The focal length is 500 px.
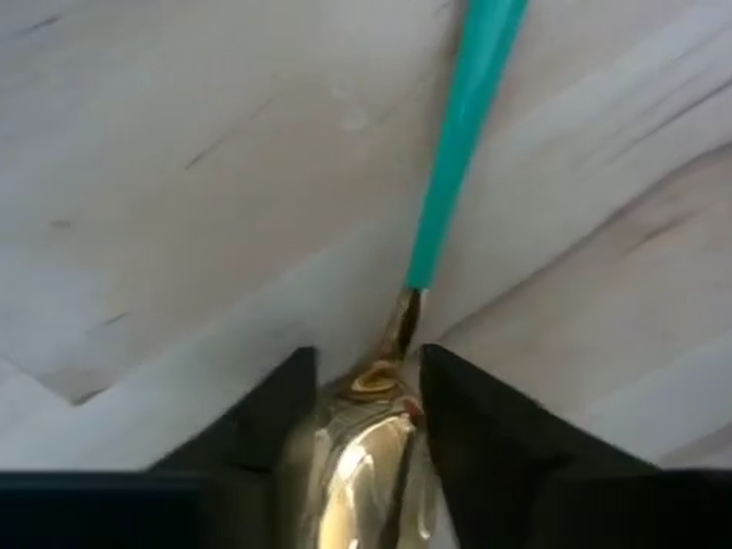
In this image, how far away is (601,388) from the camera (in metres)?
0.136

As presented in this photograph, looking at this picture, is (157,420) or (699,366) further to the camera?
(699,366)

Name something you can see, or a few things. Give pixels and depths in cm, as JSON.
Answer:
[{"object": "teal-handled spoon", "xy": [456, 145], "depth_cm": 8.3}]

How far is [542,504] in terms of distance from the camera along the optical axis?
0.060 m

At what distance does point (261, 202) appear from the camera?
85 mm

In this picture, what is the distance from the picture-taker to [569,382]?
13.1 cm

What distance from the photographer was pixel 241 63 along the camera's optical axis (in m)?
0.073

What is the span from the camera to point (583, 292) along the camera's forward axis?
11.5 centimetres

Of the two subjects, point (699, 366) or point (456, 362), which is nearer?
point (456, 362)

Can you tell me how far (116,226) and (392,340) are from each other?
0.194ft

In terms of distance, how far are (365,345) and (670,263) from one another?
72 mm

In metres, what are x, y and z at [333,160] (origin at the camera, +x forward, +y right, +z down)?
(0.084, -0.006, -0.019)

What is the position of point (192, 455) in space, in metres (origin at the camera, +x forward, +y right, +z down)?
(0.060, -0.022, 0.023)

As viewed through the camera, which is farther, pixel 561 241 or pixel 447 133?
pixel 561 241

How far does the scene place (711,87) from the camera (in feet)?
0.312

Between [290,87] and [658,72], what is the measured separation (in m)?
0.065

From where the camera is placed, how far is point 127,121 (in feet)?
0.238

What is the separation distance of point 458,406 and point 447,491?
1.9 cm
